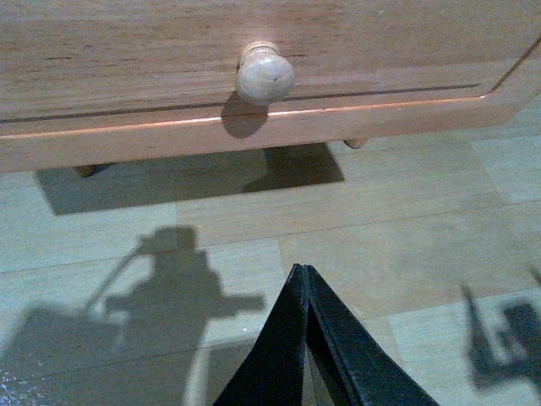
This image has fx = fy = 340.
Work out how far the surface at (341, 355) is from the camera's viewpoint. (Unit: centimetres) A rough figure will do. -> 7 centimeters
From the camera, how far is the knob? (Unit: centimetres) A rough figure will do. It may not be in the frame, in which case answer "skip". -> 14 centimeters
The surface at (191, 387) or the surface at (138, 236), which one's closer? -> The surface at (191, 387)
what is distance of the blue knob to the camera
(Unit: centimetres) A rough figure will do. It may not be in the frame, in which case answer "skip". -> skip
